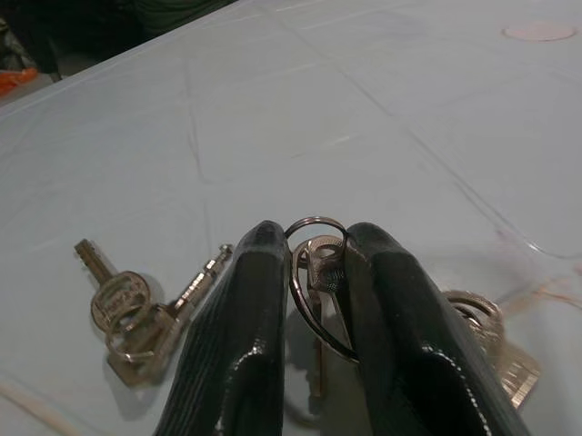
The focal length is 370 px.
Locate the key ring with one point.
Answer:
(296, 282)

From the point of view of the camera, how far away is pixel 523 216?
0.137 meters

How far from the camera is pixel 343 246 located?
10.5 centimetres

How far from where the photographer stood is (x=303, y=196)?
16.2 centimetres

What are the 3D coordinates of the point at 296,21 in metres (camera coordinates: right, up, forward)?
(0.008, 0.229, 0.424)

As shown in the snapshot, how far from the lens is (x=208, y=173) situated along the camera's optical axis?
18.7 cm

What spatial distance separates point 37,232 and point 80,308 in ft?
0.208

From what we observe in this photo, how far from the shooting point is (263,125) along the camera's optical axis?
0.728 feet

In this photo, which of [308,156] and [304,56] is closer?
[308,156]

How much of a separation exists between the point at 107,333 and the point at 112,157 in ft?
0.431

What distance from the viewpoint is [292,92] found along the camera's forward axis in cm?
25.8

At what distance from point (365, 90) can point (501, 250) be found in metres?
0.156

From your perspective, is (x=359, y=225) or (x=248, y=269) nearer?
(x=248, y=269)

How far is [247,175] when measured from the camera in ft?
0.595

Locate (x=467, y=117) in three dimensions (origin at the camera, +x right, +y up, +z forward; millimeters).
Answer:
(99, 55, 200)

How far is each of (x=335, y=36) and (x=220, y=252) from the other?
11.66 inches

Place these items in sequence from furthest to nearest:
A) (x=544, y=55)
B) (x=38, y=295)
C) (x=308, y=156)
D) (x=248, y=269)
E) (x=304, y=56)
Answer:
(x=304, y=56), (x=544, y=55), (x=308, y=156), (x=38, y=295), (x=248, y=269)

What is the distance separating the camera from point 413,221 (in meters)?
0.141
